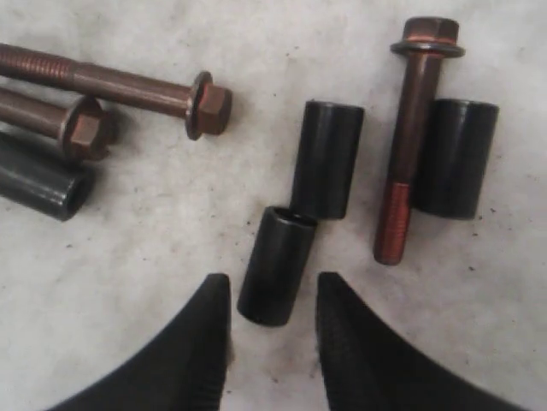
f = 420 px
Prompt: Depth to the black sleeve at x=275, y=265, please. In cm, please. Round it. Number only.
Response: 12

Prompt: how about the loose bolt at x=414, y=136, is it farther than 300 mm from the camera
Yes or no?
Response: no

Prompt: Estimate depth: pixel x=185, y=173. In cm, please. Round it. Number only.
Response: 14

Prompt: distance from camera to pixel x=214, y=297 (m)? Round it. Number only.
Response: 0.10

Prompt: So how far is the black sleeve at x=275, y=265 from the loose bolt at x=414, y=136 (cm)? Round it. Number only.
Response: 6

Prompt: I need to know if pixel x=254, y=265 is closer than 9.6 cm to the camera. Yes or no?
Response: no

